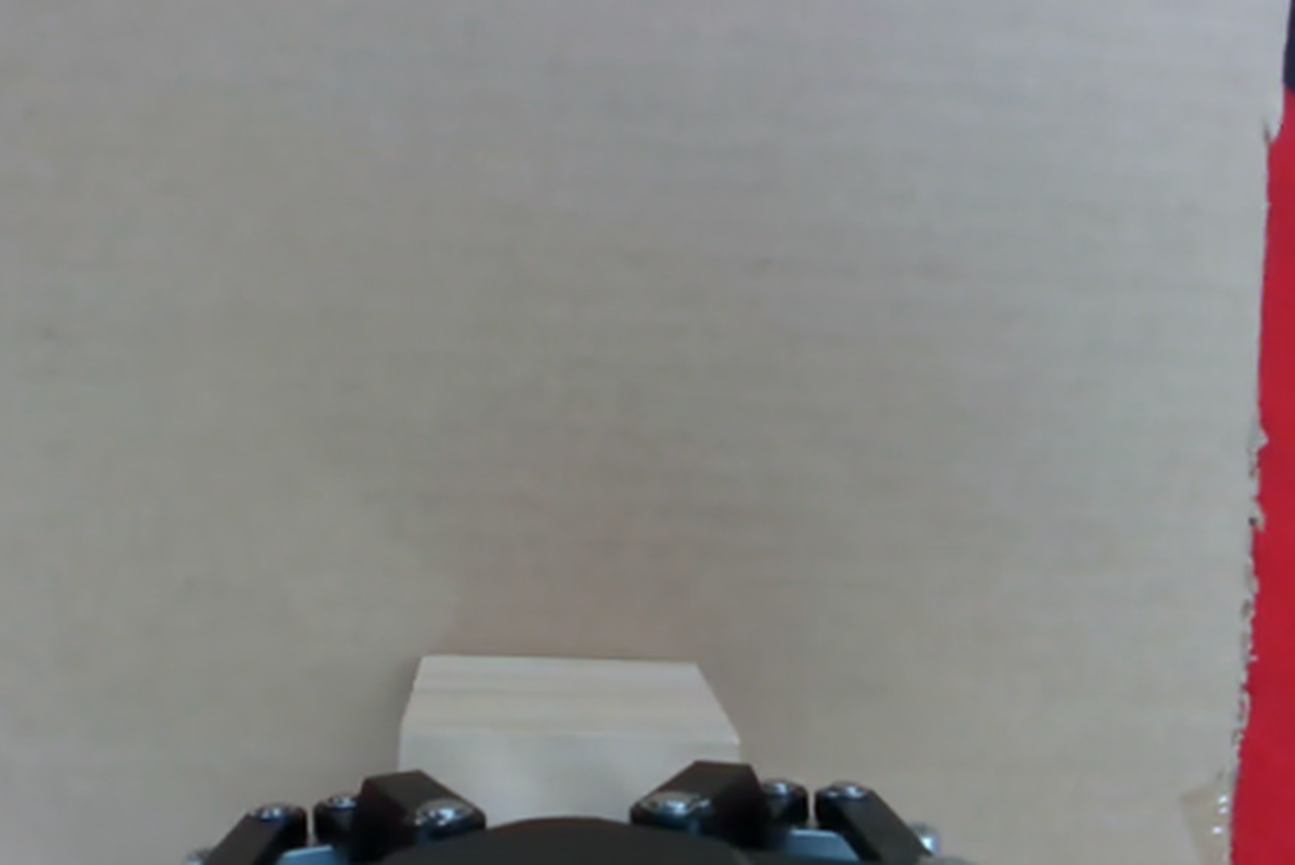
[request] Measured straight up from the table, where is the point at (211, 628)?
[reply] 0.0 cm
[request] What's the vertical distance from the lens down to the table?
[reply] 28.9 cm
